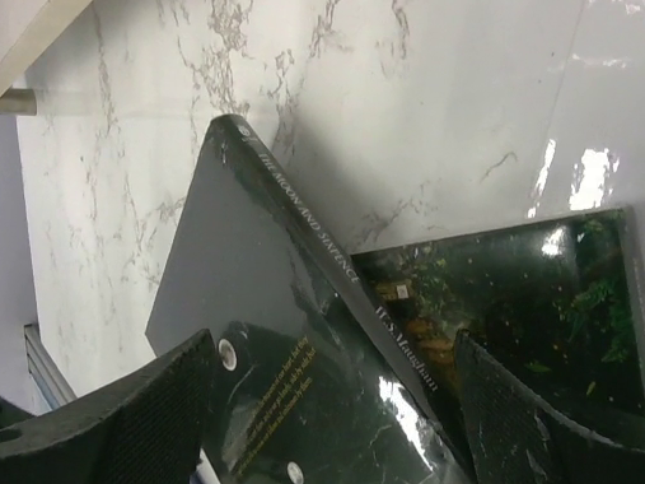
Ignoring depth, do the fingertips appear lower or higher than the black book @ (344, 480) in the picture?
Higher
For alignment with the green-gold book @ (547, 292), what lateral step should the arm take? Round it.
Right 2 inches
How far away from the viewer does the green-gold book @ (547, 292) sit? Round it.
5 inches
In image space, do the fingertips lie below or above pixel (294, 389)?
Above
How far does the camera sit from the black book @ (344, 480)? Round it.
7 inches
